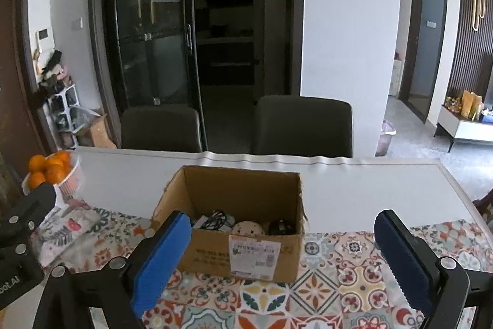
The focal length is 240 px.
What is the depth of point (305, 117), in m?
0.894
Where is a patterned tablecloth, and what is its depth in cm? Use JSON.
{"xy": [279, 318], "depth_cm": 33.4}
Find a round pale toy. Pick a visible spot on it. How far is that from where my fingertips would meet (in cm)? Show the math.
Where the fingertips would meet: pixel (284, 212), depth ≈ 12.9 cm
Round pale toy: pixel (247, 228), depth ≈ 46.2 cm
Ahead = object depth - fingertip depth = 46.2 - 12.9 = 33.3 cm
Right of the fingertips ≈ -7.0 cm
Down from the fingertips ≈ 13.1 cm
Total distance = sqrt(ahead^2 + right^2 + down^2) = sqrt(33.3^2 + (-7.0)^2 + 13.1^2) = 36.5 cm
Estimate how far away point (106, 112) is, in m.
1.607
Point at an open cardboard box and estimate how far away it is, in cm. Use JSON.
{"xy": [240, 251], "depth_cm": 34.3}
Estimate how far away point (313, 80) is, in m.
1.476
